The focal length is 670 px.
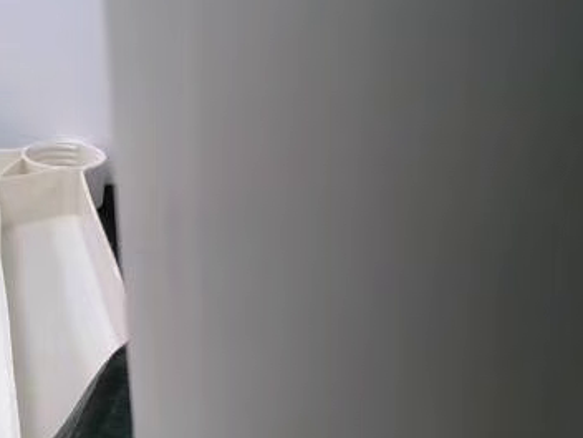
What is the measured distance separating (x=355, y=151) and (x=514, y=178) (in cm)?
1.1

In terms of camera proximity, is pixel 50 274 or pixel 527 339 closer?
pixel 527 339

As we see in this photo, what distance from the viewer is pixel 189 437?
5.8 centimetres

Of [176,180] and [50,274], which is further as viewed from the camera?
[50,274]

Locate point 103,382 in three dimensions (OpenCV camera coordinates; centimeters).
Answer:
(-2.2, 1.9, 7.7)

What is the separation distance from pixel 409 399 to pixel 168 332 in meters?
0.02

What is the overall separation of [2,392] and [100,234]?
4.31 inches

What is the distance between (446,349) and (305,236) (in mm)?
13

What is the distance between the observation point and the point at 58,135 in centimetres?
45.8

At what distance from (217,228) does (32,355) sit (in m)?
0.23

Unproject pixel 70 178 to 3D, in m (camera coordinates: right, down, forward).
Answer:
(-0.135, -0.025, 0.402)

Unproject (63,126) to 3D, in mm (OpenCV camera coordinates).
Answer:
(-157, -63, 456)

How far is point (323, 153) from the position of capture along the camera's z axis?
48mm

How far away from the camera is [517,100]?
44mm

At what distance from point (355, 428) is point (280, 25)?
3.1cm

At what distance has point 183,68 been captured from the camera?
5.2 centimetres

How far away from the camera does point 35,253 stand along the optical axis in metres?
0.34

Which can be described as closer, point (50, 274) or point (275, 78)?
point (275, 78)

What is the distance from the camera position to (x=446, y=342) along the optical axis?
4.9 cm

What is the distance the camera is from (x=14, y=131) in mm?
460

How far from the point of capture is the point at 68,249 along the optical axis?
13.41 inches
